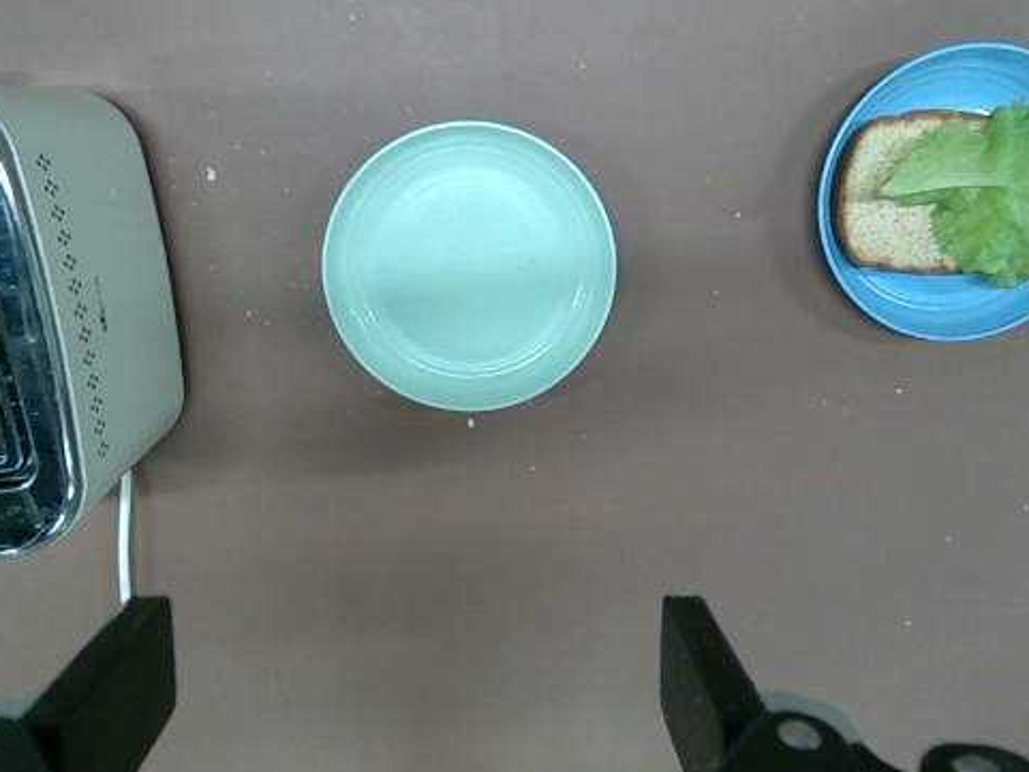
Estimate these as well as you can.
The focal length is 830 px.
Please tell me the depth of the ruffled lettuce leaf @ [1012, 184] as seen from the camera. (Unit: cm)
54.1 cm from the camera.
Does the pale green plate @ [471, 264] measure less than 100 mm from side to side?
no
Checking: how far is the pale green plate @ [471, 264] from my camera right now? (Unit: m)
It's 0.579 m away.
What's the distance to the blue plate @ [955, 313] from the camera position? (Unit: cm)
I'd estimate 57.8 cm.
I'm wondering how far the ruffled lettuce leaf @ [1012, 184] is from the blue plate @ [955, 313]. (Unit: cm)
roughly 9.4 cm
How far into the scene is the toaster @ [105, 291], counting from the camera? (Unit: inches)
It's roughly 18.7 in from the lens.
